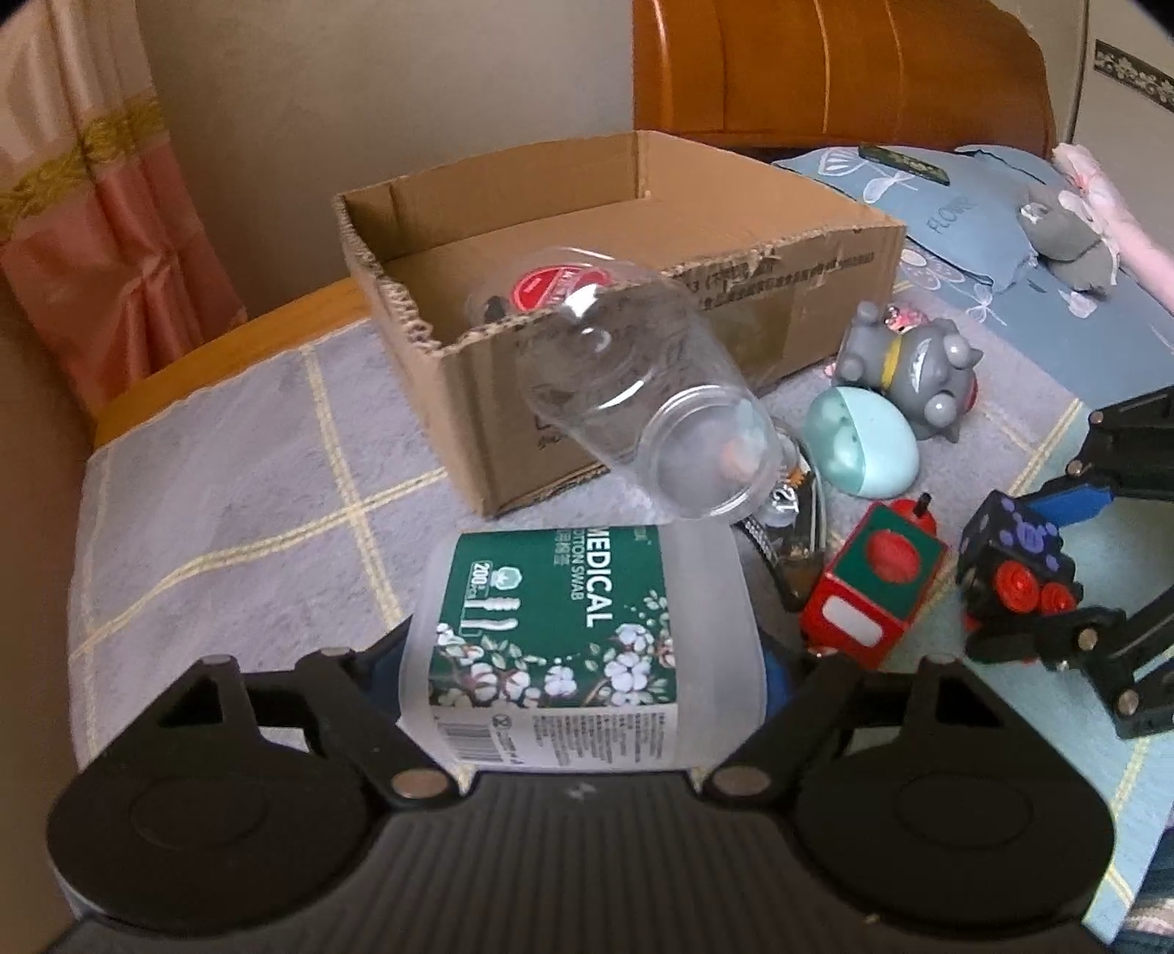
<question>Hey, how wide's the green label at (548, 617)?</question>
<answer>Approximately 2.0 inches</answer>
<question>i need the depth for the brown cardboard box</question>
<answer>Approximately 7.5 inches</answer>
